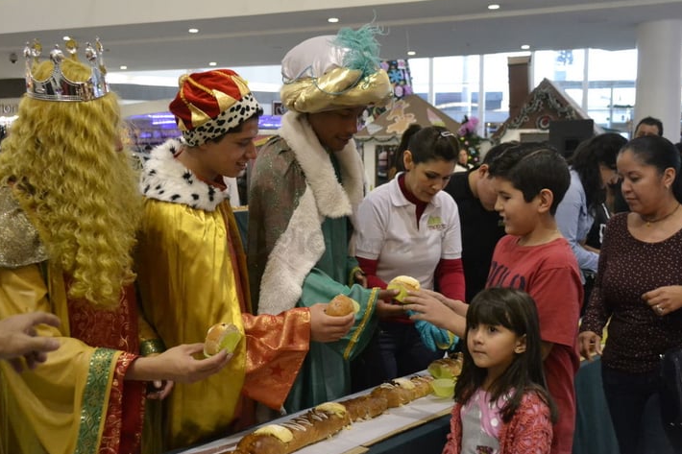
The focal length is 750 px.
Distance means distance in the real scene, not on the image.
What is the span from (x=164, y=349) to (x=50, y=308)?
1.29 feet

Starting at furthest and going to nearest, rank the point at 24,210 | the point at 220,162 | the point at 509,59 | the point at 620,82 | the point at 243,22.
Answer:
the point at 620,82
the point at 509,59
the point at 243,22
the point at 220,162
the point at 24,210

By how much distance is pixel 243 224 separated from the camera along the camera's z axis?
22.9 ft

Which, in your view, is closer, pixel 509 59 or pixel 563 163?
pixel 563 163

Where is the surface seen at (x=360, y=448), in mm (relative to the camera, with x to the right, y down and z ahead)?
(52, 592, 1988)

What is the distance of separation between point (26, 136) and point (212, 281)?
57cm

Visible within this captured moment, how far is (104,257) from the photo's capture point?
173 cm

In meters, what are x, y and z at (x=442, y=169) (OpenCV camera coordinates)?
(0.38, -0.21, 2.80)

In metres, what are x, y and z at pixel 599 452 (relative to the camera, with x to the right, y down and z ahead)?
(1.02, 0.89, 2.97)

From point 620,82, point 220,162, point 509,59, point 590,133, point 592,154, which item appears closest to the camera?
point 220,162

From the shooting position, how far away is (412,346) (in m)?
2.84

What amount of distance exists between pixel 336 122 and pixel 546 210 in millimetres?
688

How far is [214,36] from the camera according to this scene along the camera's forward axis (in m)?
10.2

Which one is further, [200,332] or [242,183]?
[242,183]

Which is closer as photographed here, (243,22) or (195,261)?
(195,261)

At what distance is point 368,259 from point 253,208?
24.2 inches

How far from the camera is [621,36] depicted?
10712mm

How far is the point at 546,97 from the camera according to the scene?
32.1ft

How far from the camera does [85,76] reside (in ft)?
5.90

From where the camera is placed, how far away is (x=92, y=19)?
9.30 m

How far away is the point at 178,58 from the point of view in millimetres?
12258

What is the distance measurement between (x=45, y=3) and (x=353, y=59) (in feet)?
27.7

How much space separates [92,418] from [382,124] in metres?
8.62
